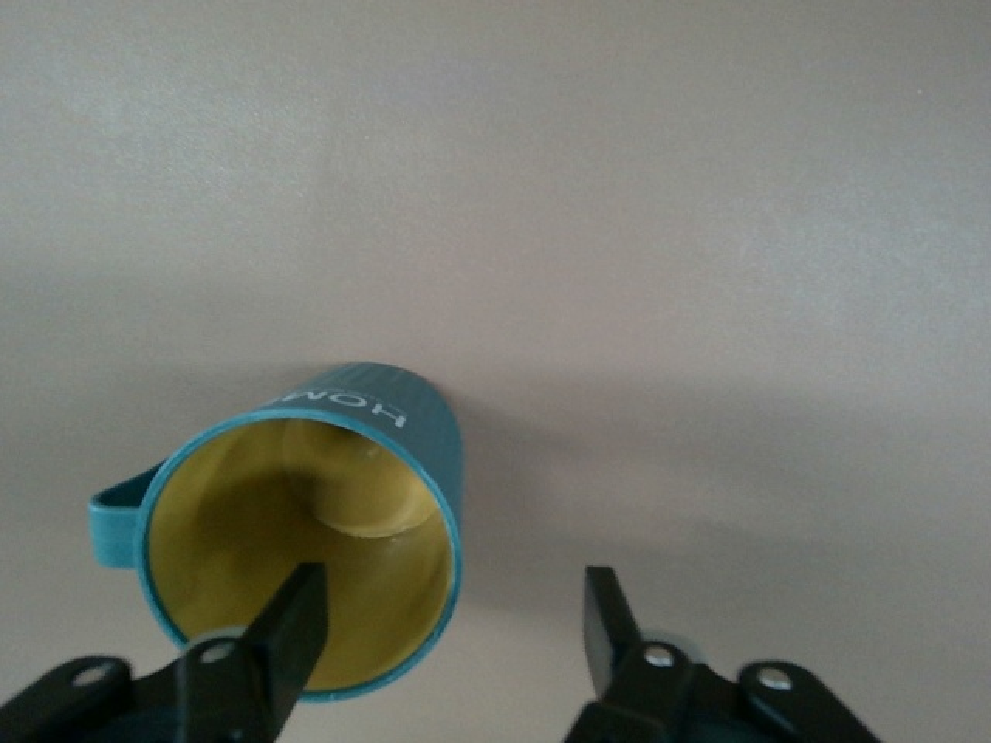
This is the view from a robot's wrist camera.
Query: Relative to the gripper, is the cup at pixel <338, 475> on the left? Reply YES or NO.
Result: YES
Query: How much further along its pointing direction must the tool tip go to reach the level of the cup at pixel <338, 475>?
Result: 0.08 meters
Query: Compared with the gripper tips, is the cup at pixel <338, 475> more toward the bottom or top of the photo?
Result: top
